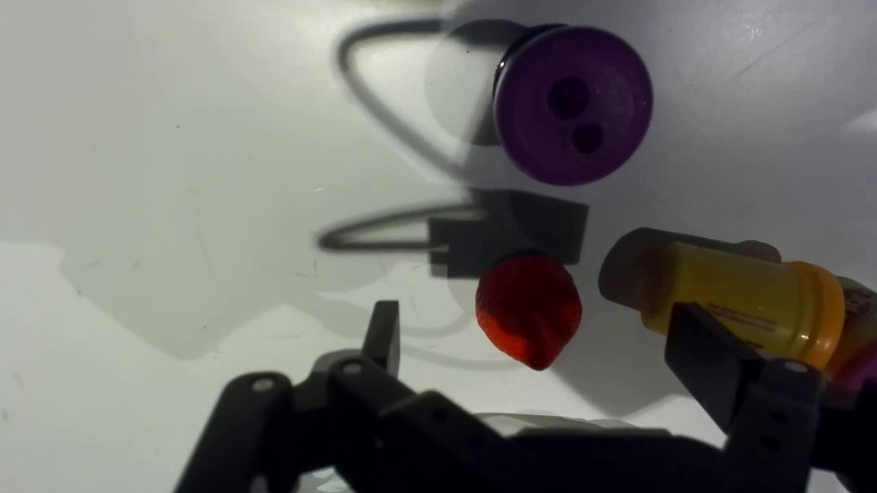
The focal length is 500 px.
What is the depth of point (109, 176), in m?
0.230
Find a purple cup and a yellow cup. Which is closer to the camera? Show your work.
Purple cup: at (571, 84), depth: about 14.1 cm
Yellow cup: at (775, 302), depth: about 18.5 cm
Depths: 14.1 < 18.5
Closer to the camera: purple cup
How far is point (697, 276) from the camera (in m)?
0.195
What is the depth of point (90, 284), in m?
0.256
